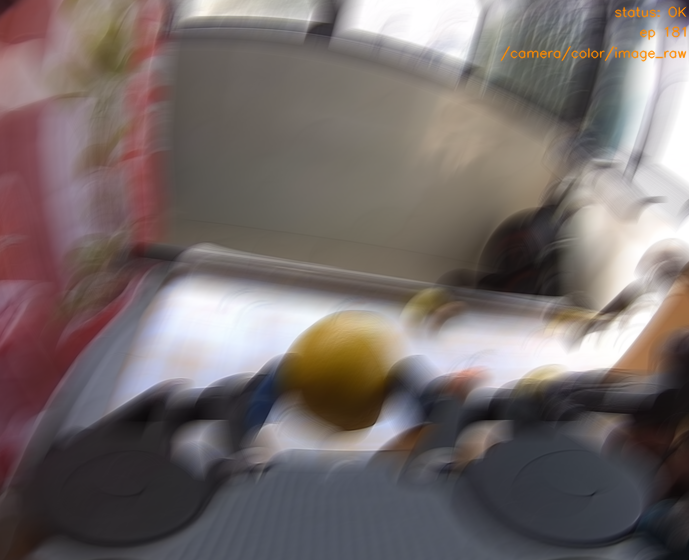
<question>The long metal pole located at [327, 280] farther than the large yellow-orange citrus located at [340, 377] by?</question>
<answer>44.3 centimetres</answer>
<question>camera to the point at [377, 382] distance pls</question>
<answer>12.8 centimetres</answer>
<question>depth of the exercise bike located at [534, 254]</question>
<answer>124.1 centimetres</answer>
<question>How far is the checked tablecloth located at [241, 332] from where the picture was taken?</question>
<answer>45.7 centimetres</answer>
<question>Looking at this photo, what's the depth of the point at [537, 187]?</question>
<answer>148.6 centimetres</answer>
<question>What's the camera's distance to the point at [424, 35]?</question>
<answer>113.7 centimetres</answer>
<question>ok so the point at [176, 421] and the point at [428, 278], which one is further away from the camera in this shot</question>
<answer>the point at [428, 278]</answer>
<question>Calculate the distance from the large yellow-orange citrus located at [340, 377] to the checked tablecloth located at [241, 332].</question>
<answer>36.0 centimetres</answer>
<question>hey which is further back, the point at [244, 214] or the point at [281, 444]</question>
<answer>the point at [244, 214]</answer>
